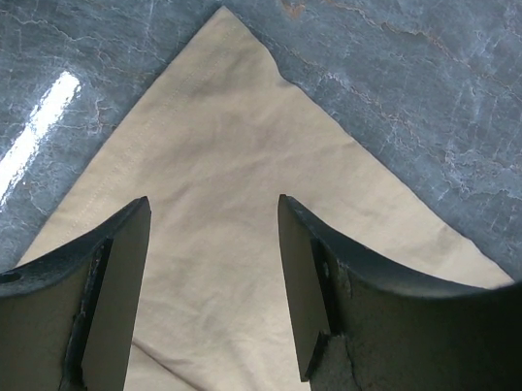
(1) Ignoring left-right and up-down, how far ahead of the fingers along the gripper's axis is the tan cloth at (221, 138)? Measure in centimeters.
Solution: 8.8
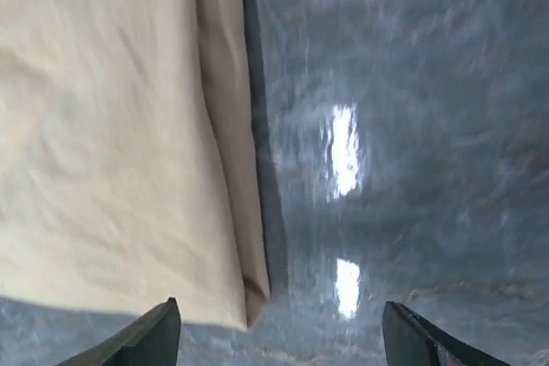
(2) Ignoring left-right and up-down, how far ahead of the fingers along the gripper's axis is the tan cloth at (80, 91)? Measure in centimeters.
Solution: 7.8
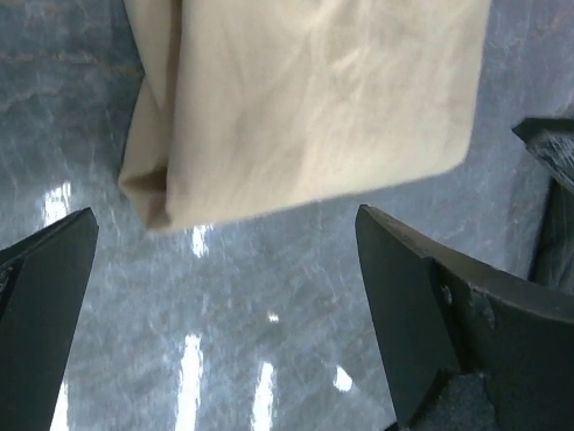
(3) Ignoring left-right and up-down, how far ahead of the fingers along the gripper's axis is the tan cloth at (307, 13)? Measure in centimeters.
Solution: 8.3
